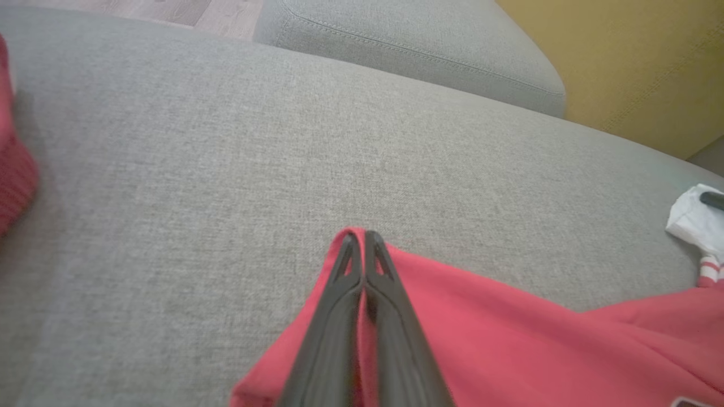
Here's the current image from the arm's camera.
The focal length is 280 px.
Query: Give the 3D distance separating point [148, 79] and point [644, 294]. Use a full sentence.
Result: Measured in 3D, the distance from point [148, 79] to point [644, 294] is 0.305 m.
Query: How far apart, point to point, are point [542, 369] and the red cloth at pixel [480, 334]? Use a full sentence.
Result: From point [542, 369] to the red cloth at pixel [480, 334] it is 0.025 m.
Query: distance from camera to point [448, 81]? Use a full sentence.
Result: Point [448, 81] is at a depth of 0.424 m.
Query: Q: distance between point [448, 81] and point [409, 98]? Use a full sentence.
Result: The straight-line distance between point [448, 81] and point [409, 98] is 0.257 m.
